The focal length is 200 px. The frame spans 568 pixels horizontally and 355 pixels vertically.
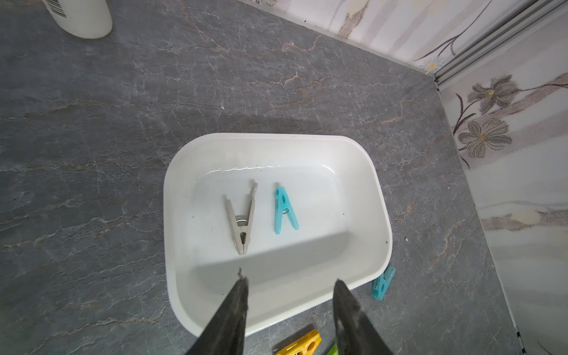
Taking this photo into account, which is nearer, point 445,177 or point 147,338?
point 147,338

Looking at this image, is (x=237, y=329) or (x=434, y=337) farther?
(x=434, y=337)

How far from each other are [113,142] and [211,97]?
11.8 centimetres

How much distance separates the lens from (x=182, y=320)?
141 mm

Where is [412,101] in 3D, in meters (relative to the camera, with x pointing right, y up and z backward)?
(0.302, 0.171, -0.484)

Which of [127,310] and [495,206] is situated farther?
[495,206]

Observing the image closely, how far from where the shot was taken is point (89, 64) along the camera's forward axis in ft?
0.70

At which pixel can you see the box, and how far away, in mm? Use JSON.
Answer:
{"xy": [276, 137], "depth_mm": 213}

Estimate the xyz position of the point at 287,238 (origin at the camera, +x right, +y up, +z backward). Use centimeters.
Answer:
(-0.1, -7.5, -25.4)

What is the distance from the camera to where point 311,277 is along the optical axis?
0.794 ft

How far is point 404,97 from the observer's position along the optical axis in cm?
47.4

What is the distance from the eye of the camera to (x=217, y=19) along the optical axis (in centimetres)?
30.1

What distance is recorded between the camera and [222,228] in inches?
8.85

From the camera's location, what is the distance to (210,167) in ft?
0.74

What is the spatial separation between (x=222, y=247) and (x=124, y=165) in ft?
0.42

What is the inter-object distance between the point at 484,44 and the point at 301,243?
69.3cm

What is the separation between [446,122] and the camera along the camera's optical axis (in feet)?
1.74

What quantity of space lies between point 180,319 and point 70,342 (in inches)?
4.12
